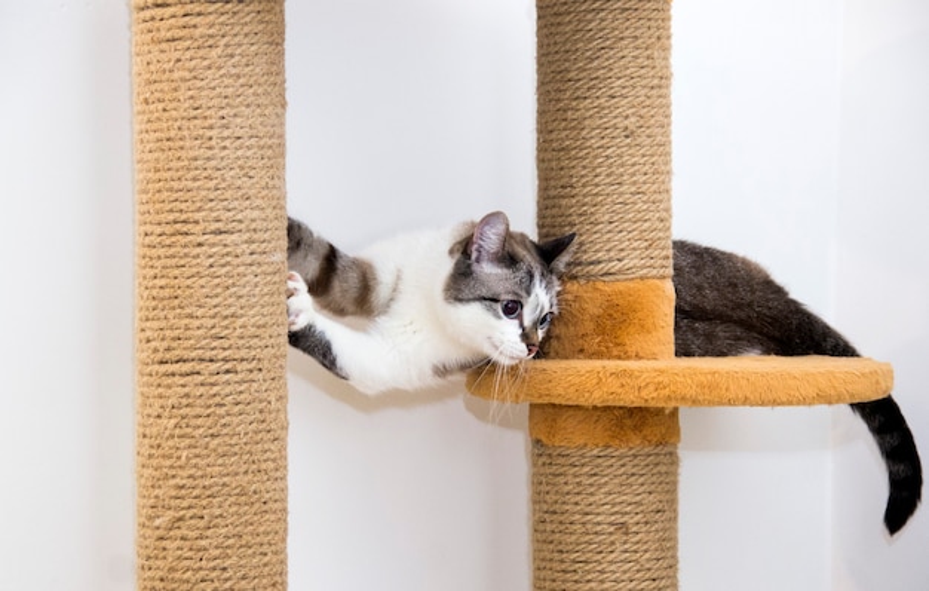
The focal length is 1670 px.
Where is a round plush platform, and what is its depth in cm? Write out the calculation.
Location: (687, 380)
Endpoints: (468, 383), (892, 380)
Span in pixels = sqrt((892 - 468)^2 + (383 - 380)^2) = 424 px
Actual span ≈ 32.8 cm
Distance = focal length * actual span / span in pixels = 1670 * 32.8 / 424 = 129.2 cm
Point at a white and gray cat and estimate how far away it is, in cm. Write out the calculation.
Location: (518, 306)
Endpoints: (291, 279), (892, 400)
Span in pixels = sqrt((892 - 291)^2 + (400 - 279)^2) = 613 px
Actual span ≈ 53.3 cm
Distance = focal length * actual span / span in pixels = 1670 * 53.3 / 613 = 145.2 cm
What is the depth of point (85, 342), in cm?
148.7
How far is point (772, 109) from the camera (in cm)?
173.4
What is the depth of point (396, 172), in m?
1.626
